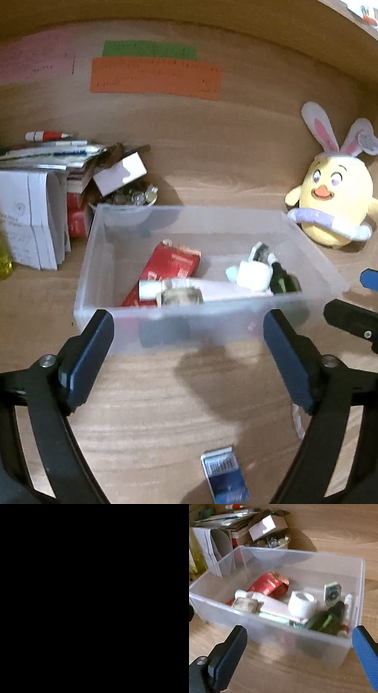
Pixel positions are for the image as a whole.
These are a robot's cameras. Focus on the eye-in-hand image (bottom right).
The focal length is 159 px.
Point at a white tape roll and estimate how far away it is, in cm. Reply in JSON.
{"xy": [303, 601], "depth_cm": 21.6}
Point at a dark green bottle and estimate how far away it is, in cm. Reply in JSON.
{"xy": [327, 619], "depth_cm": 21.7}
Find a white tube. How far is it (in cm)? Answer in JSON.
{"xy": [273, 605], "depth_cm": 24.6}
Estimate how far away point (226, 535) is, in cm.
34.1
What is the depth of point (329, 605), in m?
0.273
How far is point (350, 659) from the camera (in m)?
0.191
